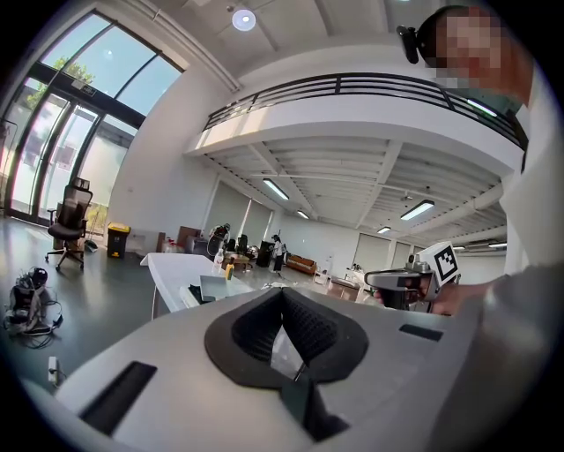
### Looking at this photo, what's the depth of point <373, 191>?
217 cm

### is point <198, 169> nearer to camera compared to point <245, 104>
no

### How far does the camera sit from point <179, 138>?
238 cm

### How far from the camera would you say point <203, 151> is?
227 cm

### In terms of distance to the camera, which is greater: point <382, 184> or point <171, 244>?
point <171, 244>

